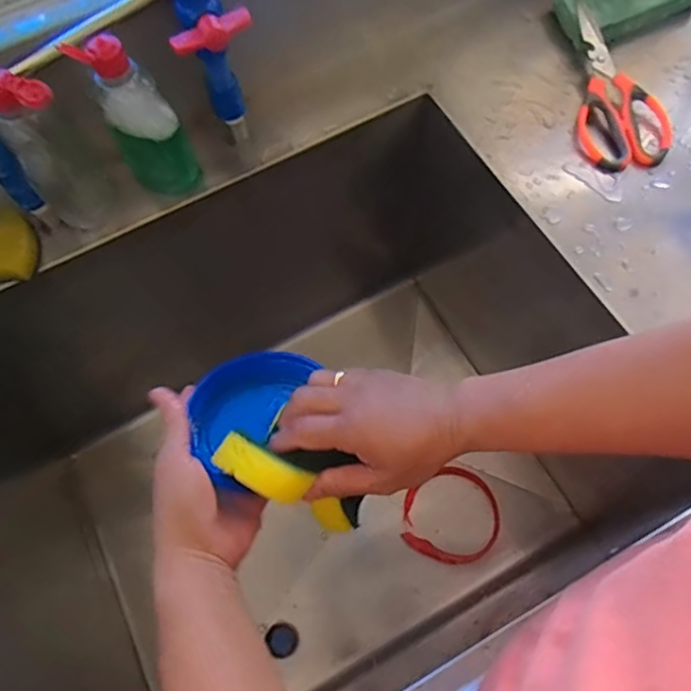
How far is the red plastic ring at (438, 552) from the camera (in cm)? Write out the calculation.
Opposite edges: (402, 516), (500, 516)
Physical size ~ 13.5 cm
Size in pixels = 500 - 402 = 98 px
Focal length ~ 580 px
Depth = focal length * physical size / size in pixels = 580 * 13.5 / 98 = 79.9 cm
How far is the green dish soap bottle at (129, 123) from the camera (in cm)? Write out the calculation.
Opposite edges: (91, 38), (185, 197)
Physical size ~ 16.3 cm
Size in pixels = sqrt((185 - 91)**2 + (197 - 38)**2) = 185 px
Depth = focal length * physical size / size in pixels = 580 * 16.3 / 185 = 51.1 cm
